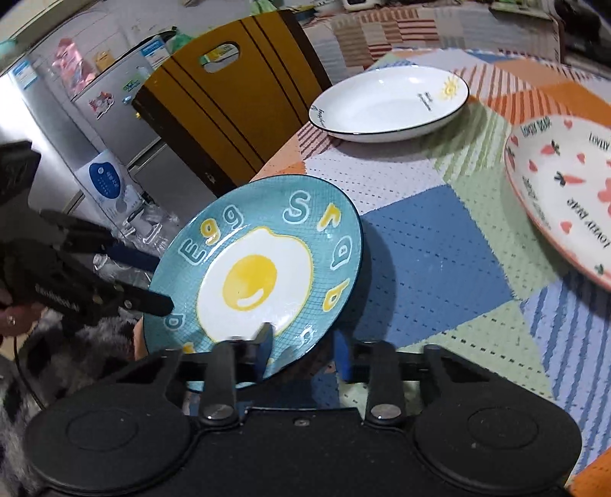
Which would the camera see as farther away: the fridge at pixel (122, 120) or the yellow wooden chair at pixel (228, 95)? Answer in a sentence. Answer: I think the fridge.
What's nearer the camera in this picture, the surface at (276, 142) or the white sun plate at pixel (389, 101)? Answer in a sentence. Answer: The white sun plate at pixel (389, 101) is in front.
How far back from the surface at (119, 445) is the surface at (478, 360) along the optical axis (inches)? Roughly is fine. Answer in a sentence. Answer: It's 4 in farther away.
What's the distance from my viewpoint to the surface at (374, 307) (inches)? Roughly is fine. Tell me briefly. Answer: Depth: 7 in.
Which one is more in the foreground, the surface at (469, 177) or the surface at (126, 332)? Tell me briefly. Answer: The surface at (469, 177), it seems.
